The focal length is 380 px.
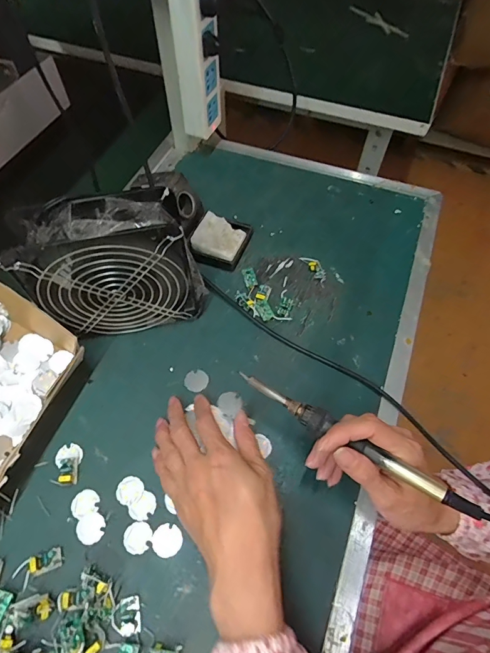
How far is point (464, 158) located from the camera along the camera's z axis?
5.341ft

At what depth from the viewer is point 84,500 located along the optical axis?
352 mm

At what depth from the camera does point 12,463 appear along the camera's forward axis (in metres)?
0.326

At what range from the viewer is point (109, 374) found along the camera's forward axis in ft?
1.358

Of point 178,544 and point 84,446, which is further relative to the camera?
point 84,446

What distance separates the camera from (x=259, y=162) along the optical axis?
0.585m

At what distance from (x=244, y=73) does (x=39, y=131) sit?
0.506 m

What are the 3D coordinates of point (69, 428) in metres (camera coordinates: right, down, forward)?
(-0.177, 0.102, 0.386)

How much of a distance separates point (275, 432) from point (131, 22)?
630mm

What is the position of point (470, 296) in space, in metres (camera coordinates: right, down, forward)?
(0.804, -0.106, 1.367)

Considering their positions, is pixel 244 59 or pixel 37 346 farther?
pixel 244 59

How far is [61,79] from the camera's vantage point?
0.598 metres

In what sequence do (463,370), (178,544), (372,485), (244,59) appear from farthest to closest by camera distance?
1. (463,370)
2. (244,59)
3. (178,544)
4. (372,485)

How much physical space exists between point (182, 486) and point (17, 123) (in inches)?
21.38

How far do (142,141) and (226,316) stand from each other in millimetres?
369

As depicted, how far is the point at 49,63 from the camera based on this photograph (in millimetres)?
576

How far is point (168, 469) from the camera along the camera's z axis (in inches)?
13.20

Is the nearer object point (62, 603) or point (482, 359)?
point (62, 603)

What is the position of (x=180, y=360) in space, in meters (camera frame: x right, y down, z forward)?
(-0.071, 0.038, 0.423)

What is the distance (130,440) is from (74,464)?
0.054 meters

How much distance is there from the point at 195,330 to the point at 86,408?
14.1cm

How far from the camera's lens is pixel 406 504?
304 mm

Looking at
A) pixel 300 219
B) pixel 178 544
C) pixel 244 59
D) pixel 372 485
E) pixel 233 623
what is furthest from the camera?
pixel 244 59
